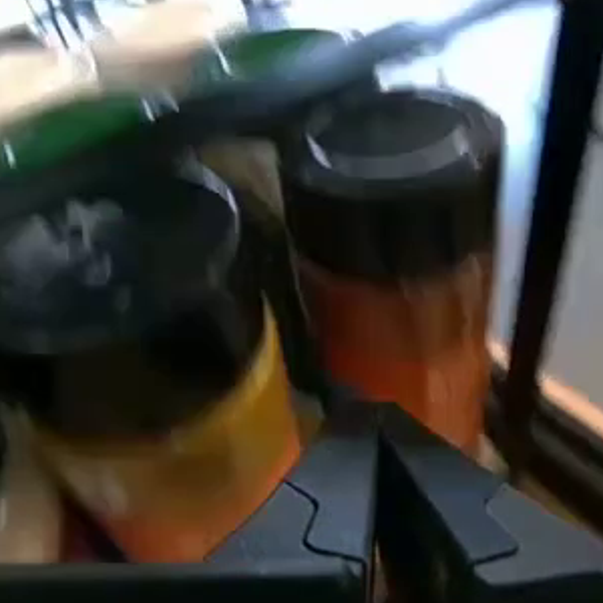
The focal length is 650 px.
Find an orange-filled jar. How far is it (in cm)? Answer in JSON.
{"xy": [390, 155], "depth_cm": 11.6}
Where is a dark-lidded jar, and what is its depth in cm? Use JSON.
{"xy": [79, 366], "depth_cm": 9.4}
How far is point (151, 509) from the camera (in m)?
0.114
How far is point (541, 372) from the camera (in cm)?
16.9
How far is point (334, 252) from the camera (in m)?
0.121
